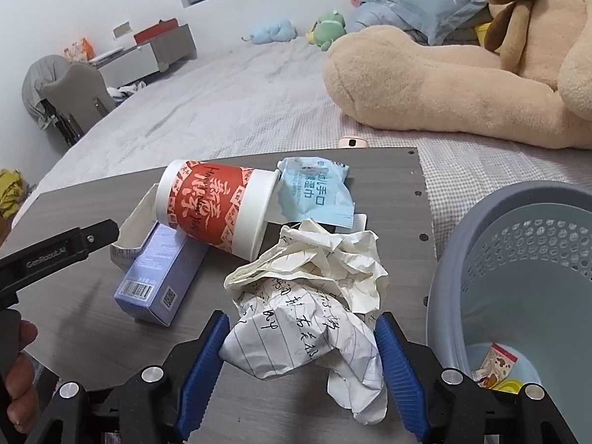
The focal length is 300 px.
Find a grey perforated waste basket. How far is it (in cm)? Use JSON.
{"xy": [545, 271], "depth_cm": 24.1}
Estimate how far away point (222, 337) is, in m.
0.10
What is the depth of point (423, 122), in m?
0.48
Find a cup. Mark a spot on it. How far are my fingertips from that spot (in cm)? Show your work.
Where the fingertips would meet: pixel (305, 324), depth ≈ 12.9 cm
Cup: pixel (216, 203), depth ≈ 19.2 cm
Ahead = object depth − fingertip depth = 19.2 − 12.9 = 6.3 cm
Right of the fingertips ≈ -5.8 cm
Down from the fingertips ≈ -6.1 cm
Straight-line distance = √(ahead² + right² + down²) = √(6.3² + (-5.8)² + (-6.1)²) = 10.5 cm
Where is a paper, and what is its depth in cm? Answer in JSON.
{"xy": [298, 298], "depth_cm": 11.8}
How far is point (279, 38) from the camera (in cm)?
136.2
